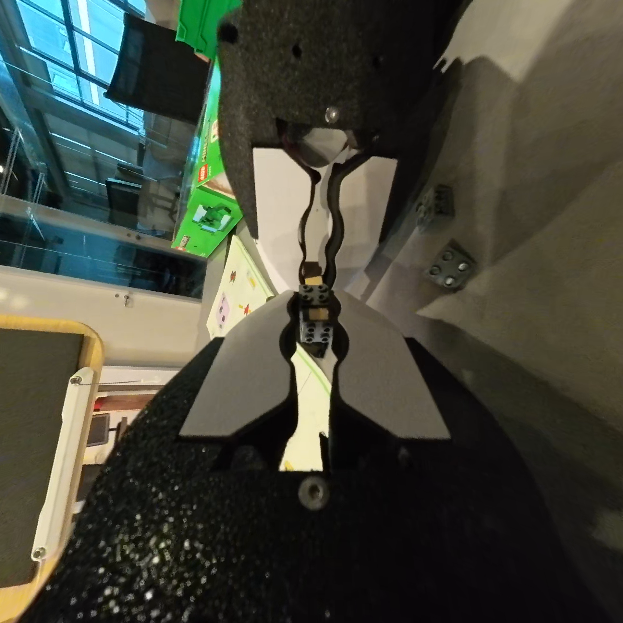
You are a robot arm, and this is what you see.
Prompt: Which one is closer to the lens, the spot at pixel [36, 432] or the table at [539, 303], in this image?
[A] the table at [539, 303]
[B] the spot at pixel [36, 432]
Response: [A] the table at [539, 303]

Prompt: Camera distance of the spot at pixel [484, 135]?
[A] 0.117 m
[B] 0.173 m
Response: [A] 0.117 m

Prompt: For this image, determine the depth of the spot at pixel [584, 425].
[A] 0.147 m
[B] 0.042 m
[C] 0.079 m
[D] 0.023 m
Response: [C] 0.079 m

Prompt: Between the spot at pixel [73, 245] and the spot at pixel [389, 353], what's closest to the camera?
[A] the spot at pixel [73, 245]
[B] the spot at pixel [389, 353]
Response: [B] the spot at pixel [389, 353]

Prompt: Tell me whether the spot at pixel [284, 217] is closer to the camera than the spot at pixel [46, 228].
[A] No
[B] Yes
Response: [B] Yes

